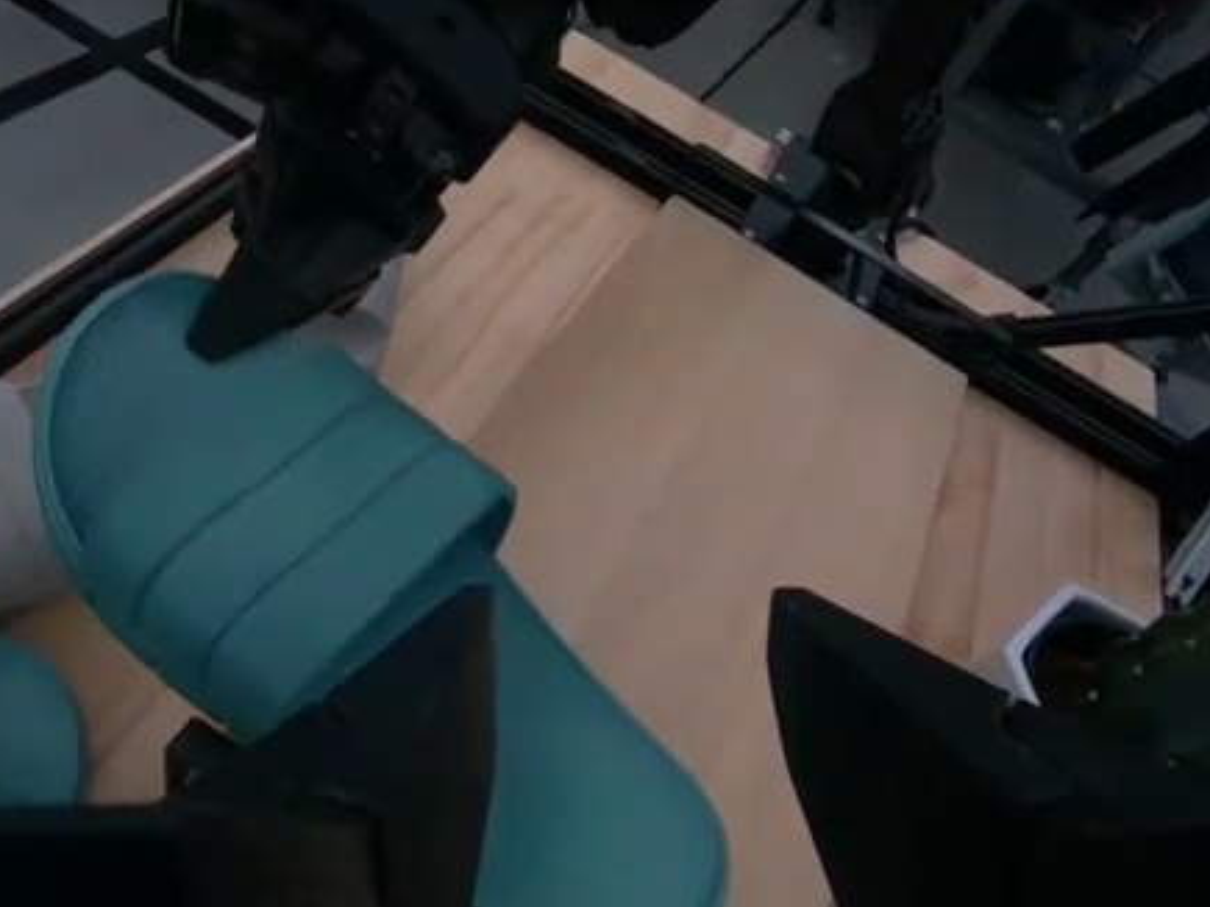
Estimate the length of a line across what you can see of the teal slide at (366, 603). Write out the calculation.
Real size ≈ 25.0 cm
Edges: (53, 363), (725, 880)
Size in pixels = √((725 − 53)² + (880 − 363)²) = 848 px
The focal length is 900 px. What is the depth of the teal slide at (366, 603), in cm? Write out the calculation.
Distance = focal length × real size ÷ size in pixels = 900 × 25.0 ÷ 848 = 26.5 cm
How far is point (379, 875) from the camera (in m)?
0.061
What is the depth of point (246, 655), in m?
0.241
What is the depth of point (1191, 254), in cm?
186.9
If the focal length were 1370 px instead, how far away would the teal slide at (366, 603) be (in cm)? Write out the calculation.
Distance = focal length × real size ÷ size in pixels = 1370 × 25.0 ÷ 848 = 40.4 cm
